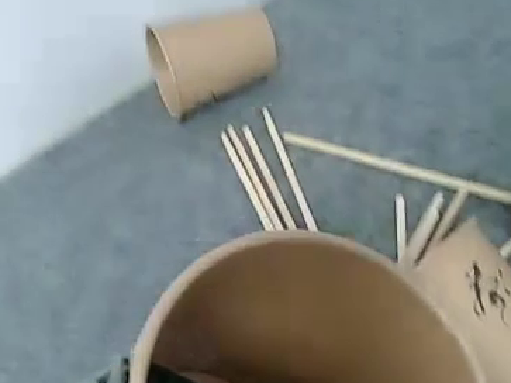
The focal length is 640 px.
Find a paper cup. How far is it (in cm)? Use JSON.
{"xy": [207, 58], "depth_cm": 44.5}
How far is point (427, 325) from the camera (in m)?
0.142
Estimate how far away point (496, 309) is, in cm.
29.1
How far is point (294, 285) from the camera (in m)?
0.156
